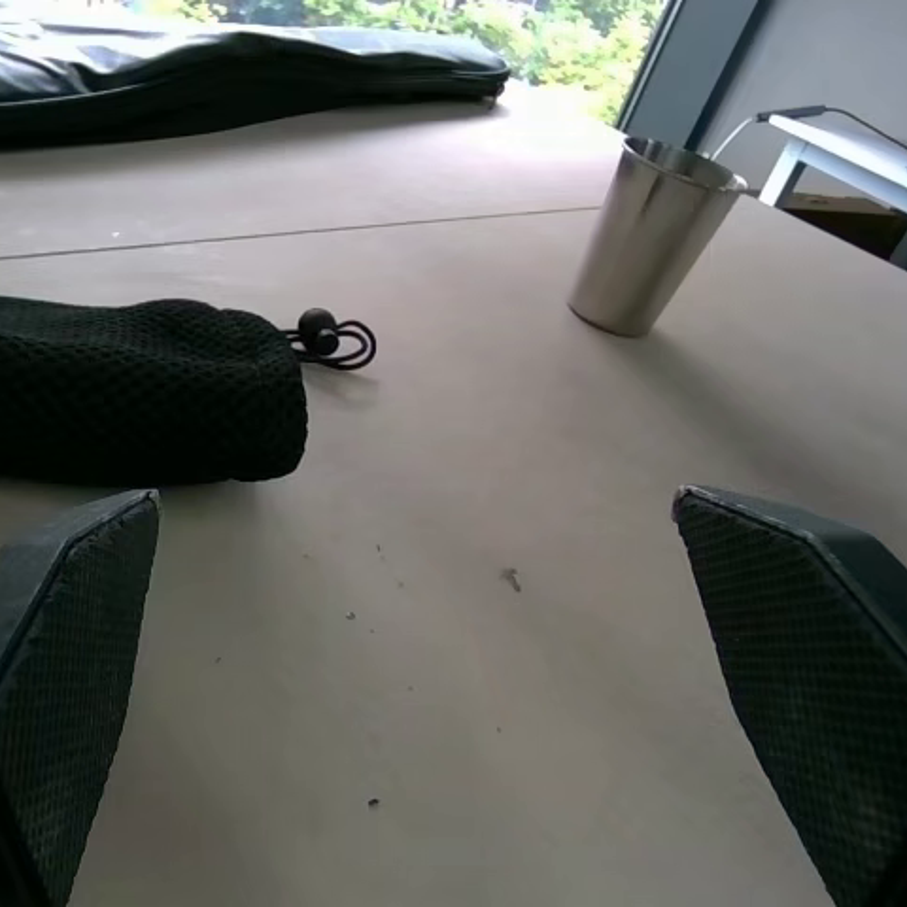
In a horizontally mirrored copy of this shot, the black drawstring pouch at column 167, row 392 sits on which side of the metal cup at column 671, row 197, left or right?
right
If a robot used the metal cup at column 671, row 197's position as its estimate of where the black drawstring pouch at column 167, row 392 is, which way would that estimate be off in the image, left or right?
right
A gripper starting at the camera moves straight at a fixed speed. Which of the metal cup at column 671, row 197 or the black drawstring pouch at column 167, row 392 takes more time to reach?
the metal cup
